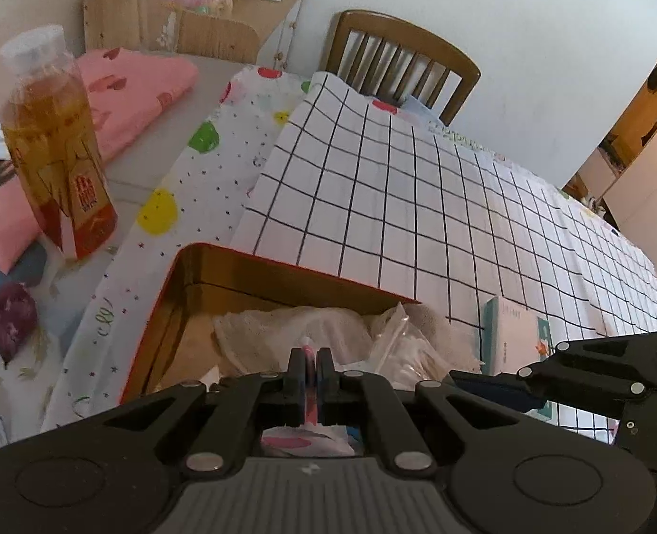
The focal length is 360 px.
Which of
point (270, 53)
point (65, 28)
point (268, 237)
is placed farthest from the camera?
point (270, 53)

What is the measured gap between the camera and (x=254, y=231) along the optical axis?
31.3 cm

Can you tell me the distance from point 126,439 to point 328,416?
0.185ft

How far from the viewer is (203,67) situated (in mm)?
458

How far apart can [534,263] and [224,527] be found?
0.486 metres

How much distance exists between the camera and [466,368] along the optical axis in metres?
0.220

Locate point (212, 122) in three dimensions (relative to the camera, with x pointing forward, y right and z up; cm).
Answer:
(38.7, -13.7, 17.5)

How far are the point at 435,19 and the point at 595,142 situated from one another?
0.858 meters

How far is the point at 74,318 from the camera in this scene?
223 millimetres

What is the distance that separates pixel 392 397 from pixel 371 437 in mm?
17

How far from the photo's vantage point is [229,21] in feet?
1.478

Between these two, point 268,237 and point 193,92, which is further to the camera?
point 193,92

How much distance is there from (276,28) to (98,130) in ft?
1.602

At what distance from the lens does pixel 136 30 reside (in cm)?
42.5

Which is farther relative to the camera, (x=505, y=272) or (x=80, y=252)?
(x=505, y=272)

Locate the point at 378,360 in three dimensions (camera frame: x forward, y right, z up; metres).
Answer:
(0.203, 0.029, -0.055)

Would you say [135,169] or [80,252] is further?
[135,169]

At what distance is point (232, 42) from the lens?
0.476m

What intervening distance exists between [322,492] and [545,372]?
14.5cm

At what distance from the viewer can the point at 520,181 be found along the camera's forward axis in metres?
0.535

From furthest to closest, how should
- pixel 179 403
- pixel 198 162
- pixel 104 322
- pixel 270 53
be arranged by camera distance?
pixel 270 53, pixel 198 162, pixel 104 322, pixel 179 403

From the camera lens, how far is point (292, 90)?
47.7 cm

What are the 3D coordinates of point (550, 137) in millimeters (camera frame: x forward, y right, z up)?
(1158, 899, 518)
